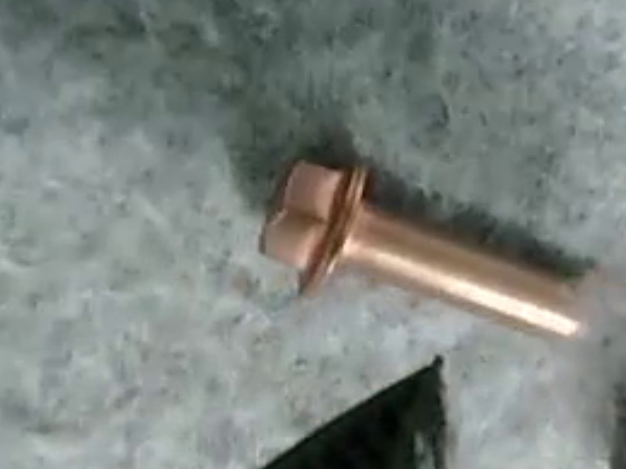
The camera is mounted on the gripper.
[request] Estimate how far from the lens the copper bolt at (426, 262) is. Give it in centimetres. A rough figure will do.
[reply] 15 centimetres
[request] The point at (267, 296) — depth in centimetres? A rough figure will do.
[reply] 16 centimetres
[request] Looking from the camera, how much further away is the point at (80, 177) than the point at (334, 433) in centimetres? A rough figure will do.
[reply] 4 centimetres
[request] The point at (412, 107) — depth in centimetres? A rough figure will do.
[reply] 16 centimetres
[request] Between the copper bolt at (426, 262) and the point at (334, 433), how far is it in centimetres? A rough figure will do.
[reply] 4 centimetres
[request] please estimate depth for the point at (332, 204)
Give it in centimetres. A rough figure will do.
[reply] 15 centimetres
